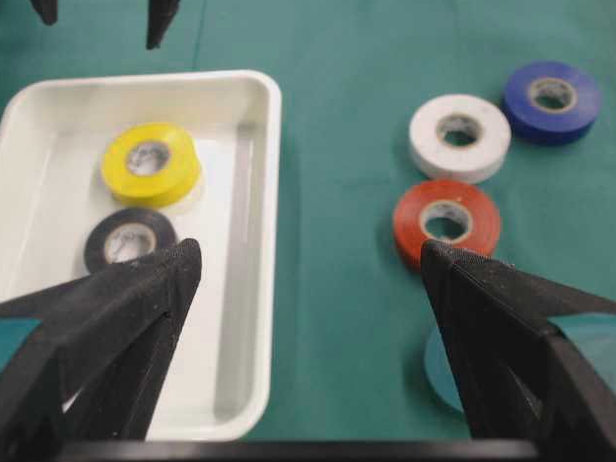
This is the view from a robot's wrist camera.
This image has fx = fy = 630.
Of the case @ (255,292) and the point at (66,356), the camera is closer to the point at (66,356).
Measured in 3D, the distance from the point at (482,48) to the case @ (255,292) is 30.8 centimeters.
A string stretched from the point at (219,427) to the point at (400,357) would measure 12.8 centimeters.
The distance from the point at (100,63) to the point at (534,18) is 40.0 centimeters.
The z-distance from the camera to the point at (329,369) is 41.1 centimeters.
